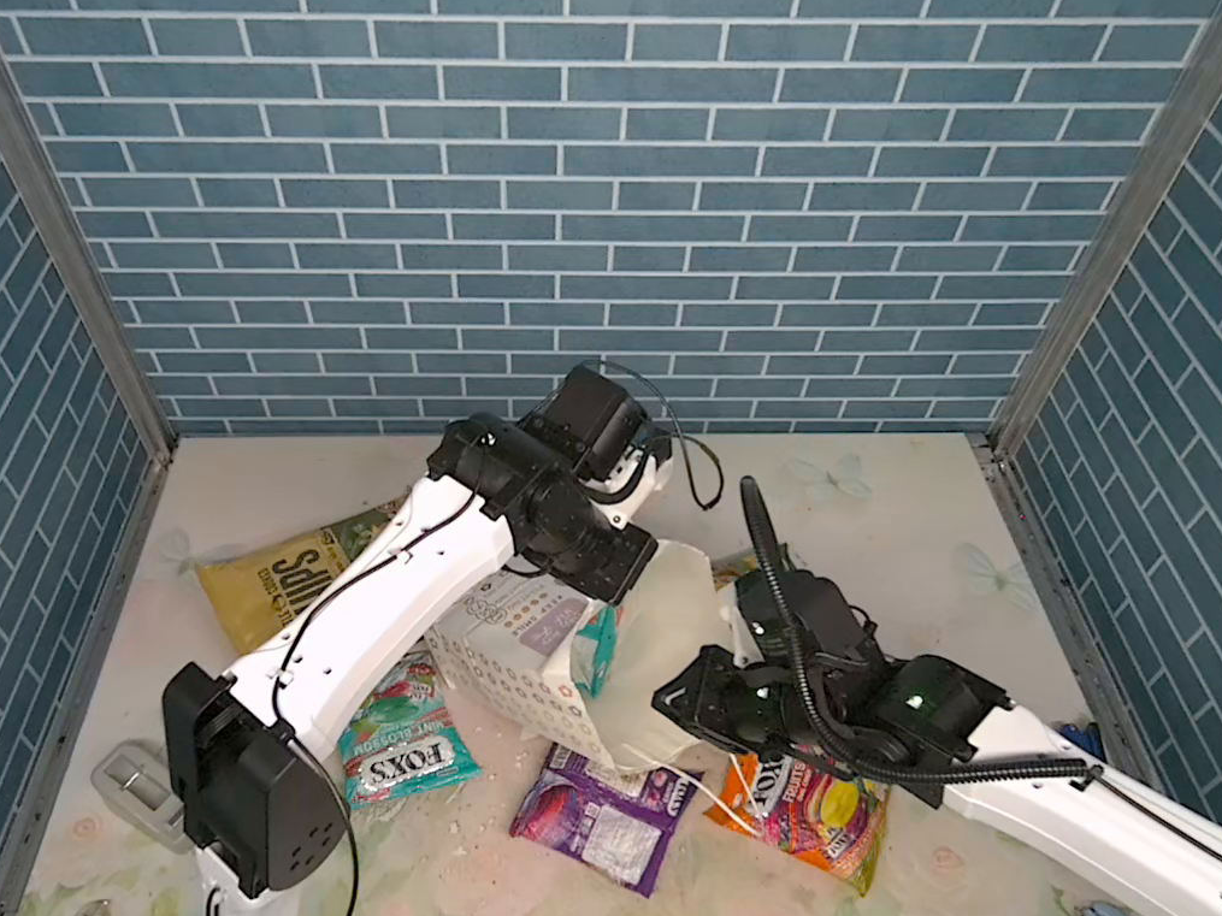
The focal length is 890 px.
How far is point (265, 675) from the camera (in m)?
0.486
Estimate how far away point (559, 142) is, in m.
0.942
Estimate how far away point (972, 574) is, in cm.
110.4
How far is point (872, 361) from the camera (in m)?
1.178
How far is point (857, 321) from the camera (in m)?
1.127
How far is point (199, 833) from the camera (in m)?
0.537
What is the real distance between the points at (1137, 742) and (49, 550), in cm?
125.2
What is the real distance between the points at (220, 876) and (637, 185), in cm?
78.8
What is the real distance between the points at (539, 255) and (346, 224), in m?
0.227
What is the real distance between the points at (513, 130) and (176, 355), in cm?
54.3
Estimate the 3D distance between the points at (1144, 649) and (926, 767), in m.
0.633
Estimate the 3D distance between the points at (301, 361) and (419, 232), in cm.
26.6
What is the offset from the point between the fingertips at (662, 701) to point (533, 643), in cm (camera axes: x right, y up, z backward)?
-11.4, 4.6, -3.3
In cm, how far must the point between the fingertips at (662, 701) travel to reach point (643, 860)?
17.8
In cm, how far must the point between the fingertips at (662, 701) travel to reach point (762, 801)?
19.1
